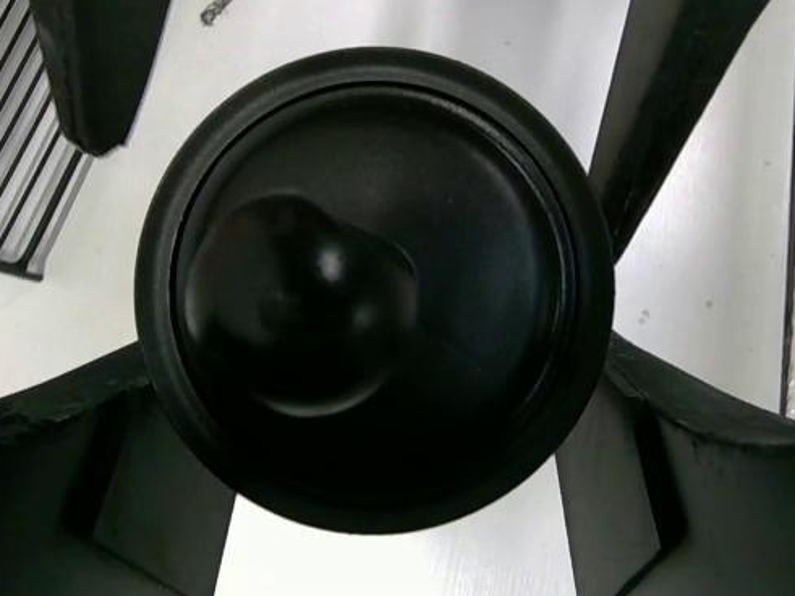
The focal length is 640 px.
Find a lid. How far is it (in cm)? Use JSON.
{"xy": [376, 264], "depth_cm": 7.0}
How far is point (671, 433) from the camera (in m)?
0.07
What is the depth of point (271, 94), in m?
0.08
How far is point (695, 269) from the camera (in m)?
0.38
